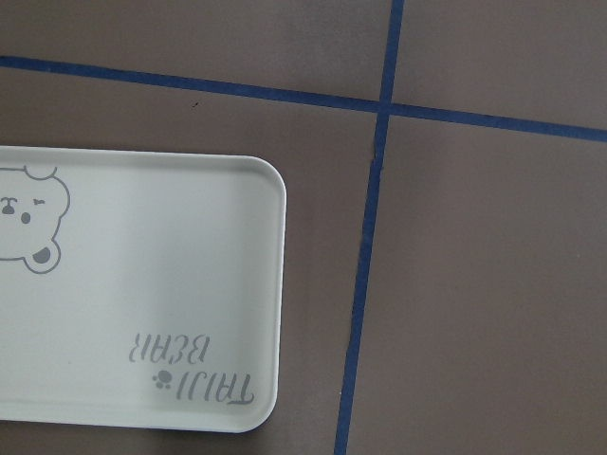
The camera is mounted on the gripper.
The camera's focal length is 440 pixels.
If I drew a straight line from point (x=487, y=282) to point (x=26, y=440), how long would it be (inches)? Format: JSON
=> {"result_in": 16.0}
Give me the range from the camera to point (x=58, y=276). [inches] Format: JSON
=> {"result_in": 14.4}
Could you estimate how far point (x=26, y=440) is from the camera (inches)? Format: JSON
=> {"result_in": 14.3}
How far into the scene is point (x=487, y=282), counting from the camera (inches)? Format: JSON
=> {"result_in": 14.4}
